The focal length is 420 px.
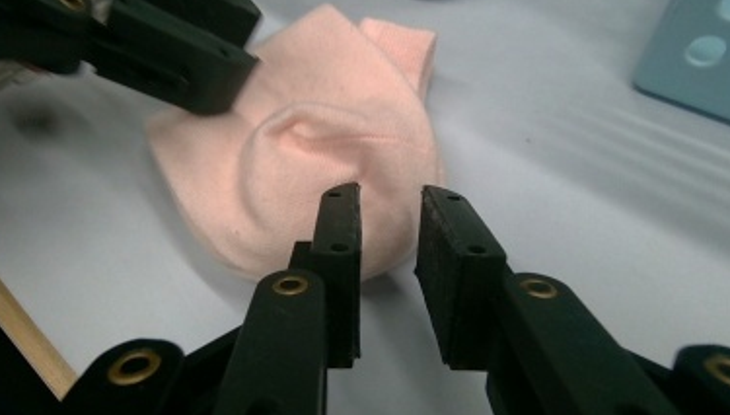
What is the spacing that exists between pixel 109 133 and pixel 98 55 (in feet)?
0.20

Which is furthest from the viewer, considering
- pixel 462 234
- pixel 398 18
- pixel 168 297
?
pixel 398 18

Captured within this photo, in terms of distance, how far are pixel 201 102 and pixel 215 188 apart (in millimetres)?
24

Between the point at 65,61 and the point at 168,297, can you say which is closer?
the point at 65,61

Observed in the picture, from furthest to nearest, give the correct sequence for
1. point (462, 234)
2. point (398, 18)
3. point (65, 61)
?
point (398, 18) > point (65, 61) > point (462, 234)

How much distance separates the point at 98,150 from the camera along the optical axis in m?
0.16

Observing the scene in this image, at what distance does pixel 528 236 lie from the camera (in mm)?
126

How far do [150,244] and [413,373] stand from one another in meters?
0.09

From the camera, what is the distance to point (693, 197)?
0.13 m

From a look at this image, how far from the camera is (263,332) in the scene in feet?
0.18

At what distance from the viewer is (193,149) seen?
0.13m

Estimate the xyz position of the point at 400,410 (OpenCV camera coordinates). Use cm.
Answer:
(0.9, 5.1, 10.6)

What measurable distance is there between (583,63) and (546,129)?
0.04 m

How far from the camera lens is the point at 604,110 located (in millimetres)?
146

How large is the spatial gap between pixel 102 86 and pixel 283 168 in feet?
0.39

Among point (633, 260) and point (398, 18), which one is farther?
point (398, 18)

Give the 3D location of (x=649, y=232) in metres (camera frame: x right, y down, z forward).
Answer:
(0.082, 0.007, 0.123)

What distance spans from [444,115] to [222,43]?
7.8 cm

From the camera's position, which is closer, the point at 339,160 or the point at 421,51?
the point at 339,160

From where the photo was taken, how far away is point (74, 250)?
137 mm

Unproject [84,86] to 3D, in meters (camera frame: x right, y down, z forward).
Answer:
(-0.119, -0.051, 0.176)

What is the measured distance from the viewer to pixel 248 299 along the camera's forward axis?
0.12 m

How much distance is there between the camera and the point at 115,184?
0.15 metres
